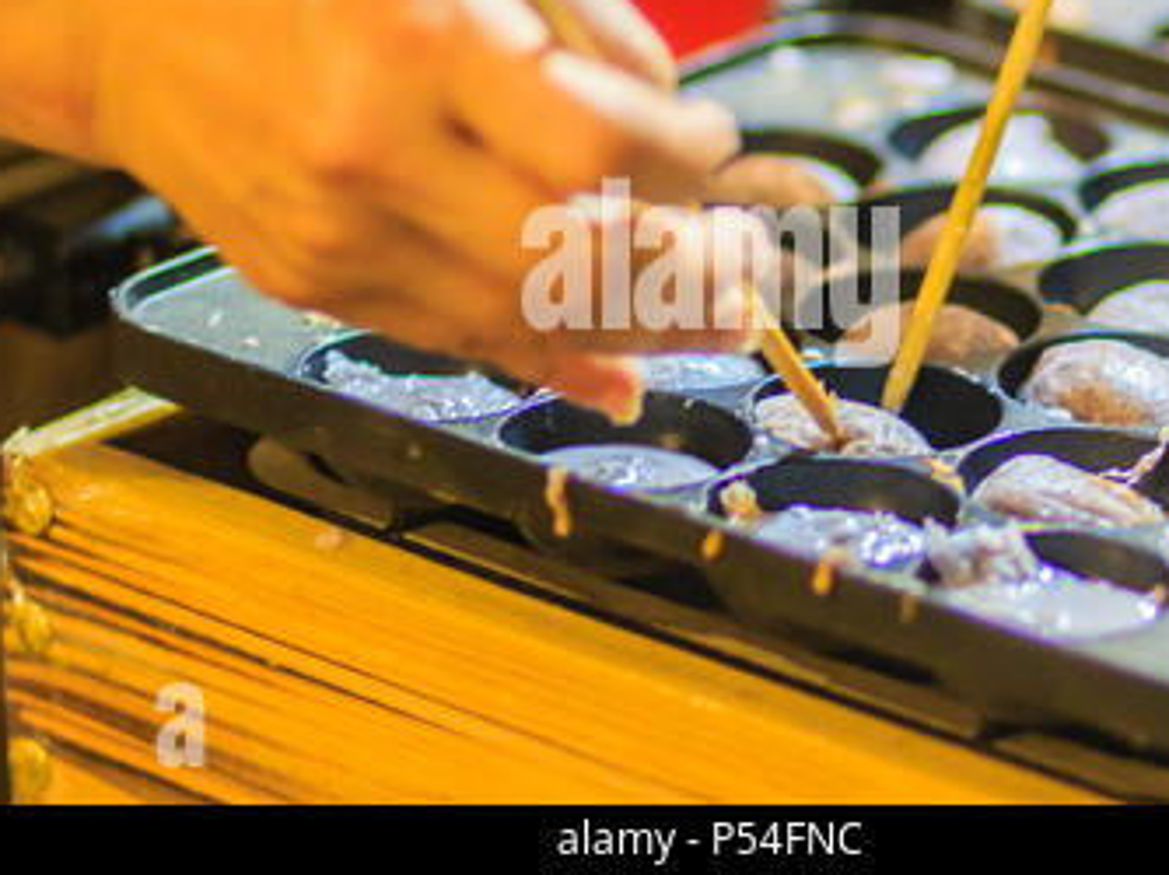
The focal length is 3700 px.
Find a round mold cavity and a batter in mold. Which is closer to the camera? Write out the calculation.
Round mold cavity: at (925, 404), depth ≈ 67.8 cm
Batter in mold: at (1030, 586), depth ≈ 59.9 cm
Comparison: 59.9 < 67.8
Answer: batter in mold
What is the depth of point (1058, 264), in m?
0.720
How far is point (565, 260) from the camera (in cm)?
53.6
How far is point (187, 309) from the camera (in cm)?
66.9
